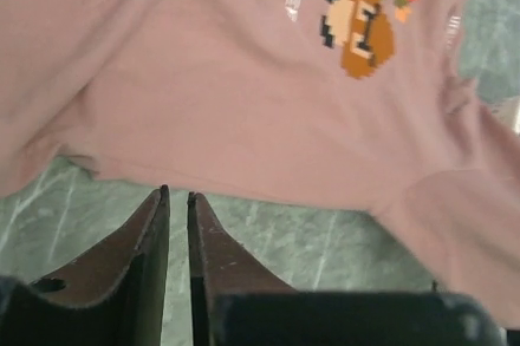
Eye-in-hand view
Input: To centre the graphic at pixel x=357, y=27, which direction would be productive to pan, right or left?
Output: Right.
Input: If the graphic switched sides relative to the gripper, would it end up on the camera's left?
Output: Yes.
